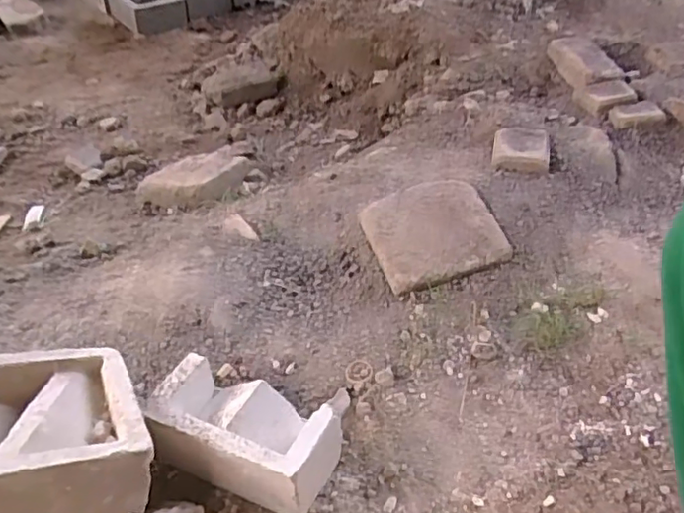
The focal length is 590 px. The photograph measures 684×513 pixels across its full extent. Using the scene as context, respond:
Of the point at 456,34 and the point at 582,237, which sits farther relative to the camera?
the point at 456,34

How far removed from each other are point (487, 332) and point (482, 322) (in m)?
0.017

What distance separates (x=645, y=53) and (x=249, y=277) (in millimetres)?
1130

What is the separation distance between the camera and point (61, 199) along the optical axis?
1.488 meters

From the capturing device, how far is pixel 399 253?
0.887 m

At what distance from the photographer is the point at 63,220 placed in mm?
1400

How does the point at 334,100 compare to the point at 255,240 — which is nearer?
the point at 255,240

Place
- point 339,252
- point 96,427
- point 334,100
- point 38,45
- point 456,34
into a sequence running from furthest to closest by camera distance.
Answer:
point 38,45, point 334,100, point 456,34, point 339,252, point 96,427

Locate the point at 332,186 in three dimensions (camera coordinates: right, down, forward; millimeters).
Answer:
(-12, -130, 1134)

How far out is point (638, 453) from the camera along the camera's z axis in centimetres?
65.7

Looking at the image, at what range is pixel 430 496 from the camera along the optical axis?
667 mm

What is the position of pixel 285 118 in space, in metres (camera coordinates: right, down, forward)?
(-0.147, -0.377, 1.688)

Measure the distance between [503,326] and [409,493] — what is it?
0.283 metres

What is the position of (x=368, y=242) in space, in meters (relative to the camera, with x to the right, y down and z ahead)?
(0.045, -0.020, 0.944)

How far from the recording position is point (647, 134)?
3.717 feet

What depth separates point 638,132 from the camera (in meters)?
1.136

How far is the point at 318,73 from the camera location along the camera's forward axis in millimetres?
1782

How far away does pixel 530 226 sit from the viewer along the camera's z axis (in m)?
0.931

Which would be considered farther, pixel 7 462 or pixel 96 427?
pixel 96 427

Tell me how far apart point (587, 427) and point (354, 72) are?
1.276 metres

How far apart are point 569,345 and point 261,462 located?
44.9 centimetres

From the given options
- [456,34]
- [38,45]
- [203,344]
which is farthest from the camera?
[38,45]

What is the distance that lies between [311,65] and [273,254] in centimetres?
93.0
